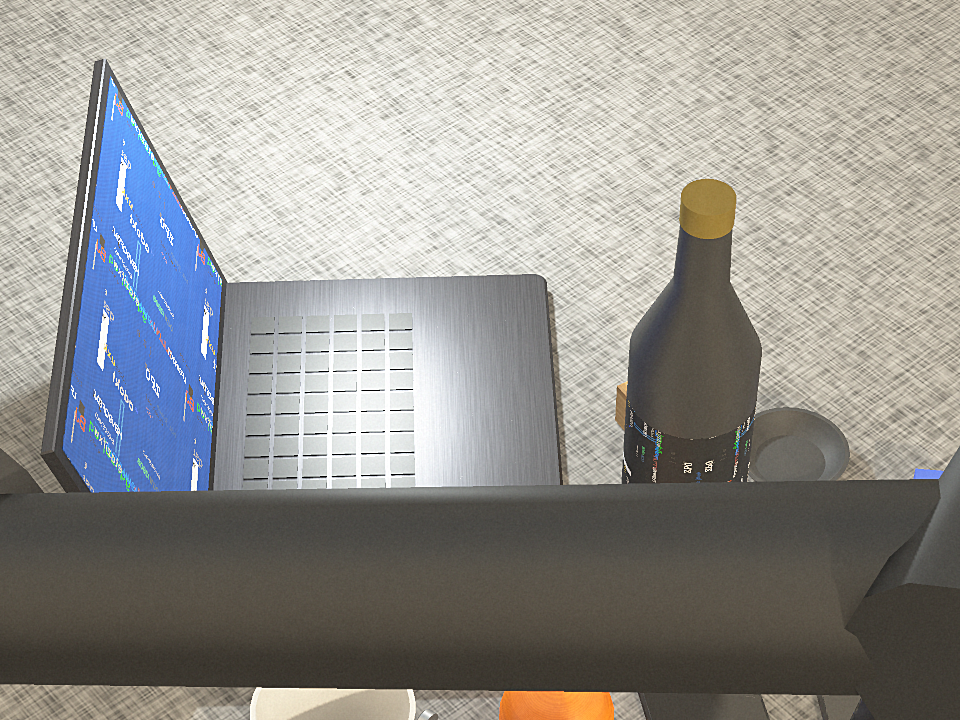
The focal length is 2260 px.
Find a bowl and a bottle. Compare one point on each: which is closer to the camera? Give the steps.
Bowl: at (796, 447), depth ~ 148.9 cm
Bottle: at (694, 359), depth ~ 126.3 cm
Depths: 126.3 < 148.9
Answer: bottle
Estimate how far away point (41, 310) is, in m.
1.590
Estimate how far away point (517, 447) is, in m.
1.480
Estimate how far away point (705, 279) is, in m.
1.238
